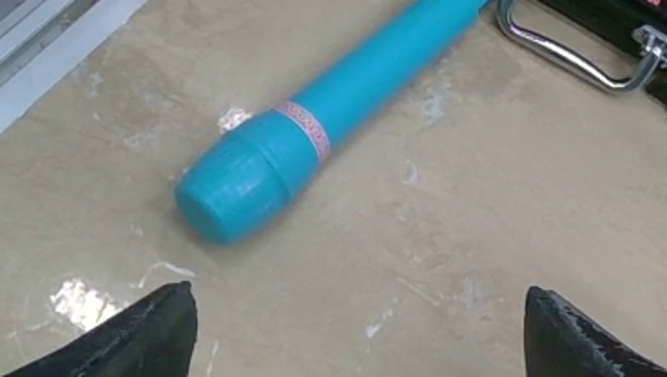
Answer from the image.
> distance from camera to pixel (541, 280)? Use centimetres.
42.1cm
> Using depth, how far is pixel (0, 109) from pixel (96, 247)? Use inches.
3.5in
